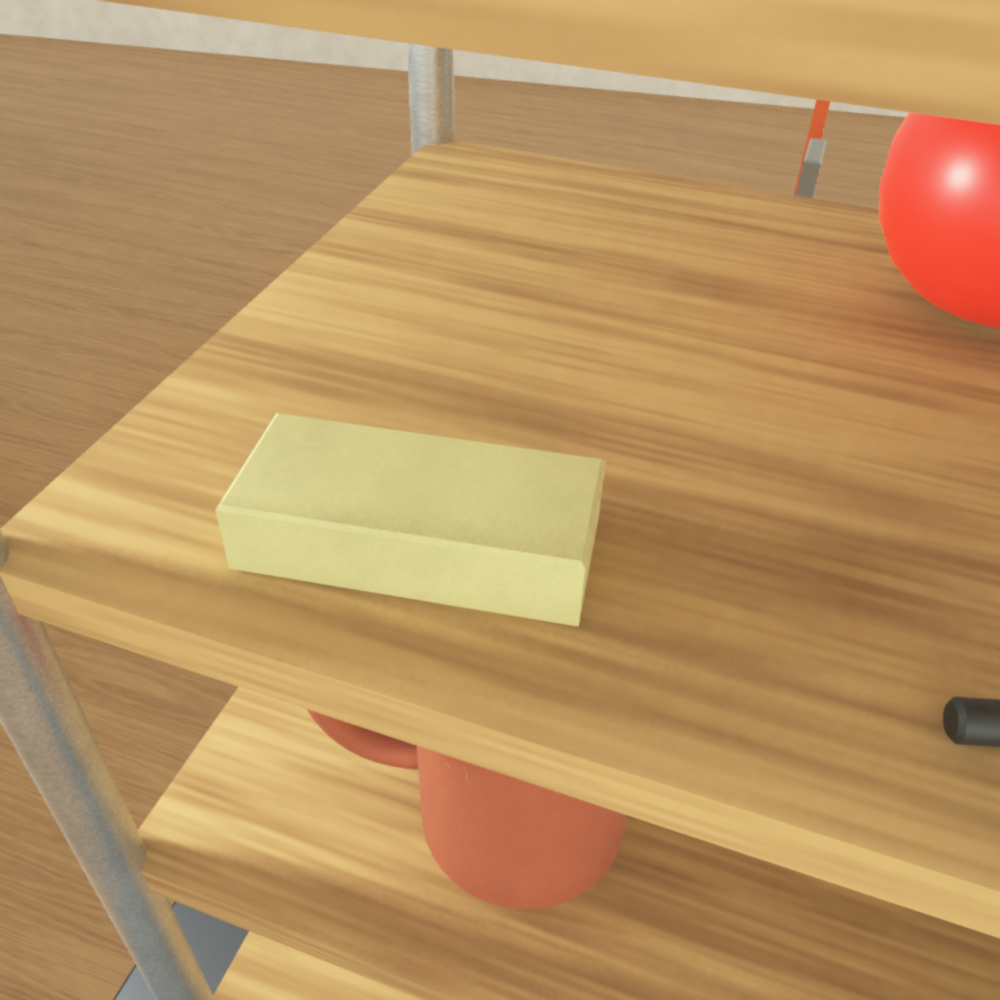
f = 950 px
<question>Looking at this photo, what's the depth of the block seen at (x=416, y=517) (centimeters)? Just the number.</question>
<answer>19.2</answer>
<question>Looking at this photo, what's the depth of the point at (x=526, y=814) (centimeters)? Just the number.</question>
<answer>25.0</answer>
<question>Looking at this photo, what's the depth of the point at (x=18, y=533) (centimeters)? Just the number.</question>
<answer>21.3</answer>
